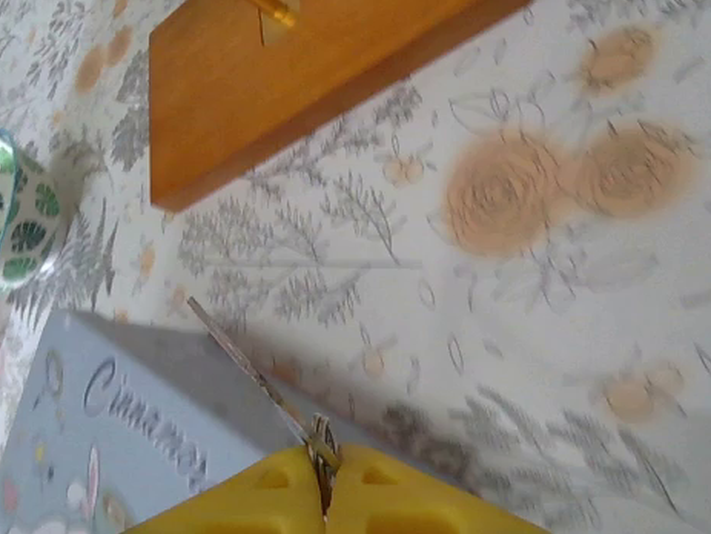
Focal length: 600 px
| pixel 378,234 depth beyond pixel 466,453 | 1.6 inches |
| sensor-to-pixel 255,517 distance | 2.8 inches |
| pixel 343,384 vs pixel 648,316 nearer camera | Pixel 648,316 |
| spatial distance pixel 280,37 to pixel 648,316 | 7.8 inches |
